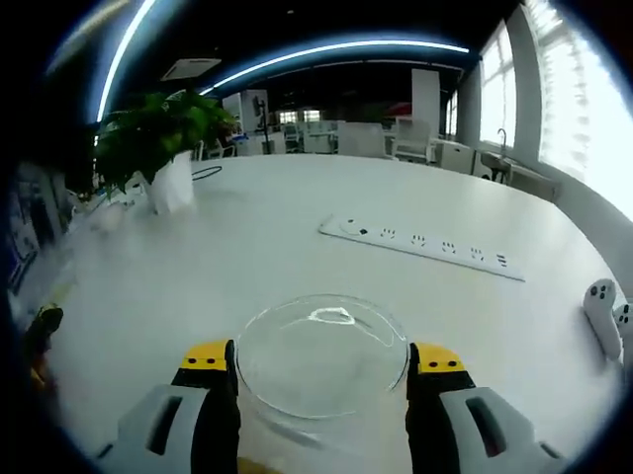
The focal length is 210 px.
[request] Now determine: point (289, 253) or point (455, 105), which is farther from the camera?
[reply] point (455, 105)
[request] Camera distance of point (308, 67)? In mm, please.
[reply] 3621mm
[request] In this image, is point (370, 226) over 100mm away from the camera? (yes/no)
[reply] yes
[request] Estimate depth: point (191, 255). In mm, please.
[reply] 247mm
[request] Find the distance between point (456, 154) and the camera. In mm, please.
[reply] 2039mm
